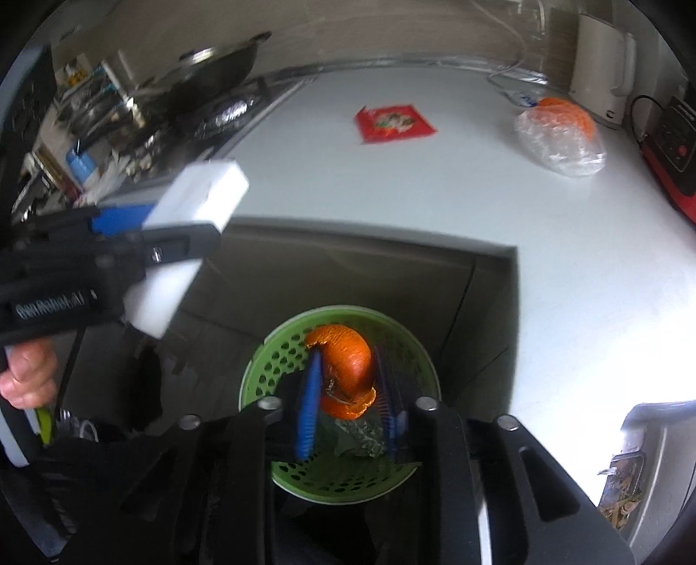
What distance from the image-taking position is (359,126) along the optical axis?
335 mm

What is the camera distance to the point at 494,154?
25.7cm

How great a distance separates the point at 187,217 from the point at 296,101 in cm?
50.1

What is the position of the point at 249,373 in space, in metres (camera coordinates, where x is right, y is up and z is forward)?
(-0.139, -0.125, 0.350)

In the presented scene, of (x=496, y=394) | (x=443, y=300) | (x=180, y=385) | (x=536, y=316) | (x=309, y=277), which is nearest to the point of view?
(x=536, y=316)

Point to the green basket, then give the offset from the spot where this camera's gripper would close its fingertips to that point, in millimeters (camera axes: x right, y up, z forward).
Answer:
(260, 369), offset (-127, -86, 237)

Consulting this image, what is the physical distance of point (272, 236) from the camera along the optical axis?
0.322 meters

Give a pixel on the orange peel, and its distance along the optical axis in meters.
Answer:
[345, 356], 0.108 meters

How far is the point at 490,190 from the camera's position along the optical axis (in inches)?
8.99

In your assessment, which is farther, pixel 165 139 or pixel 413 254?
pixel 165 139

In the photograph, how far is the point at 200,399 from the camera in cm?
107.2

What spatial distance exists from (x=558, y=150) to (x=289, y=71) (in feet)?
2.434

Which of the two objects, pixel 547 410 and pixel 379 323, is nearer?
pixel 547 410

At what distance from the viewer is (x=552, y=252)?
7.09 inches

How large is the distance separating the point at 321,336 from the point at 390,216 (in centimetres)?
15.4

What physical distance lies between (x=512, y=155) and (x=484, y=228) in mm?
143

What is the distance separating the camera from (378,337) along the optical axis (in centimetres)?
39.5

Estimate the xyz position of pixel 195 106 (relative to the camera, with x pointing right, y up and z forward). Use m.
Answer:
(-0.335, 0.400, 0.424)

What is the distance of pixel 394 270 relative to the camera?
0.999ft
